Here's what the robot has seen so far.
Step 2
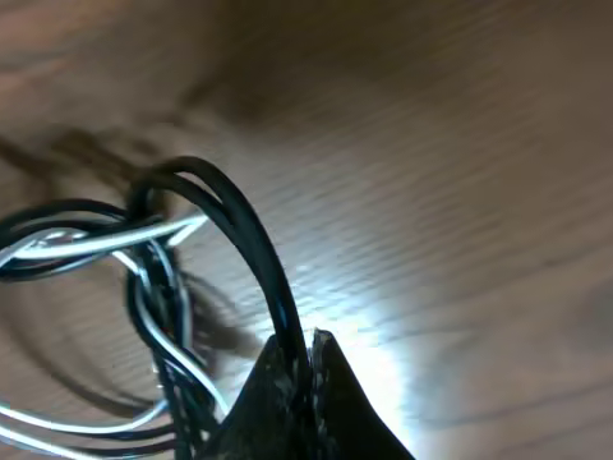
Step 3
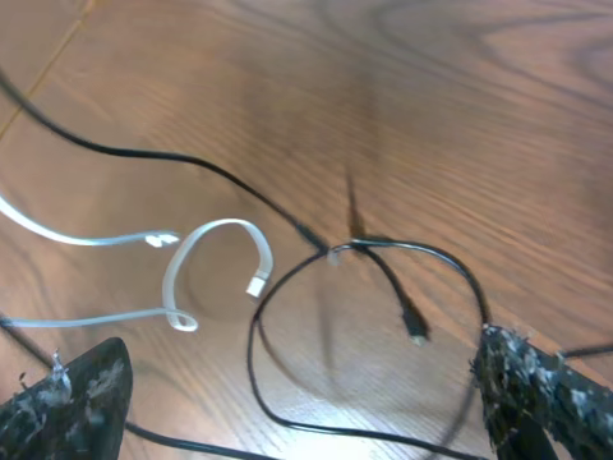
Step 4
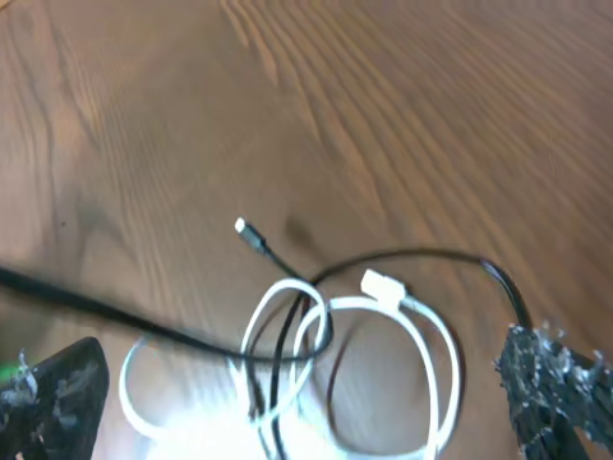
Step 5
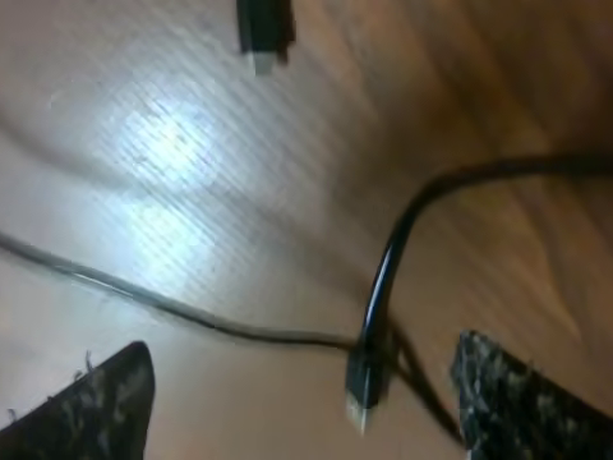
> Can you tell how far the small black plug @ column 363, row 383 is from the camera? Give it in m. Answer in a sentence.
Its depth is about 0.166 m.
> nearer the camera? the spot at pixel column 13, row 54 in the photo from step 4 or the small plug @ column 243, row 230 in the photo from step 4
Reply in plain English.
The small plug @ column 243, row 230 in the photo from step 4, it seems.
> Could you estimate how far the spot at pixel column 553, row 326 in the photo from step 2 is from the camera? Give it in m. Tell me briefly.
0.196 m, roughly.
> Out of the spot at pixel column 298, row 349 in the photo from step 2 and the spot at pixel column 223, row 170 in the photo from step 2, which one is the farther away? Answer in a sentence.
The spot at pixel column 223, row 170 in the photo from step 2, it's more distant.
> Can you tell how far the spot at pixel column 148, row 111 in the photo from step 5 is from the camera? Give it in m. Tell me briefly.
0.140 m, roughly.
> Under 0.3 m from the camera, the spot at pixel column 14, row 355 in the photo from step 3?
no
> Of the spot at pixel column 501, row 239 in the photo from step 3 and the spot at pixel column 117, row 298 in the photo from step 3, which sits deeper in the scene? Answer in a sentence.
The spot at pixel column 117, row 298 in the photo from step 3 is further away.
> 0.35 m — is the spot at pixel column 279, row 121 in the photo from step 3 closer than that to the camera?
no
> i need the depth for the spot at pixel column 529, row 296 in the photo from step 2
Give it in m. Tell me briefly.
Estimated at 0.191 m.
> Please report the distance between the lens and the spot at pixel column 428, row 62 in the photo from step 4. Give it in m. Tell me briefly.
Around 0.308 m.
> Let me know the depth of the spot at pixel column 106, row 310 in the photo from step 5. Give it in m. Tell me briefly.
Approximately 0.182 m.
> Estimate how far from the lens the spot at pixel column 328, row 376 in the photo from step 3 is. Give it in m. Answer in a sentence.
The depth is 0.340 m.
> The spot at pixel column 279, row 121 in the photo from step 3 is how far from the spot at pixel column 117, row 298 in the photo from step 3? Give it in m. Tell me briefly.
Roughly 0.277 m.
